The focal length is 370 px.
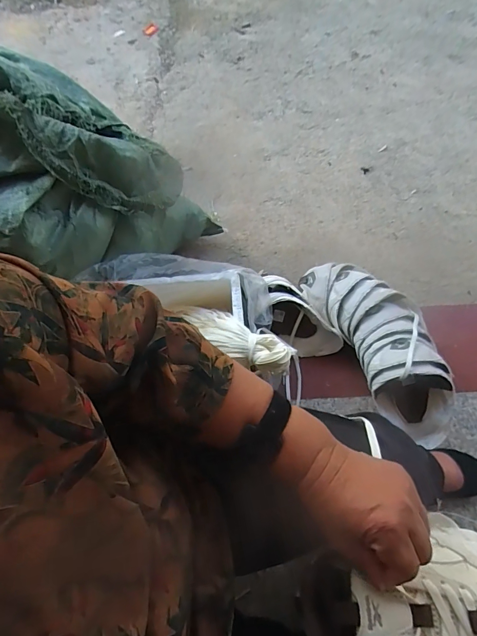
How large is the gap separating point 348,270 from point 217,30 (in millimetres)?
1775

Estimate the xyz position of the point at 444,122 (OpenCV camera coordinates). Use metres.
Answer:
(0.785, -0.742, 1.405)

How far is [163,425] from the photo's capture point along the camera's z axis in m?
0.31

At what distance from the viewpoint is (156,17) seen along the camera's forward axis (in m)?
2.20

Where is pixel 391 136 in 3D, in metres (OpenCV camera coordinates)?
(0.565, -0.674, 1.369)

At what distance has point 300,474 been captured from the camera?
307 mm

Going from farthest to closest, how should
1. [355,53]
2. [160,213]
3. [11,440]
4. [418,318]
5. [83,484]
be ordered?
[355,53]
[160,213]
[418,318]
[83,484]
[11,440]

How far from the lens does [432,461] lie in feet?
2.31

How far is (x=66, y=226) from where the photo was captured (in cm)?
74.5

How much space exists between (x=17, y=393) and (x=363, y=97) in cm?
173.3

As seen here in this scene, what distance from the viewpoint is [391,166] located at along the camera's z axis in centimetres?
127.9

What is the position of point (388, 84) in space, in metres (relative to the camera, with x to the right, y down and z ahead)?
(0.638, -0.997, 1.577)

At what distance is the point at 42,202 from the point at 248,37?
164.1 cm

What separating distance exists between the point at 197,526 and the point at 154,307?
0.21 m

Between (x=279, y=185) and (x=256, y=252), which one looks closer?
(x=256, y=252)

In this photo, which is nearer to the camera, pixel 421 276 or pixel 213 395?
pixel 213 395

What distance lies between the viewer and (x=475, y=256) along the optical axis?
104.1 centimetres

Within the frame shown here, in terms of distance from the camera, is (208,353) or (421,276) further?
(421,276)

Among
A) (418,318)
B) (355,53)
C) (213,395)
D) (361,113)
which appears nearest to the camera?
(213,395)

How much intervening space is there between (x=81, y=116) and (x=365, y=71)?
139.0 centimetres

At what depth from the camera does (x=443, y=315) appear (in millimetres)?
897

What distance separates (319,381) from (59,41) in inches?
102.61

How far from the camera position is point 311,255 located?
1066 mm
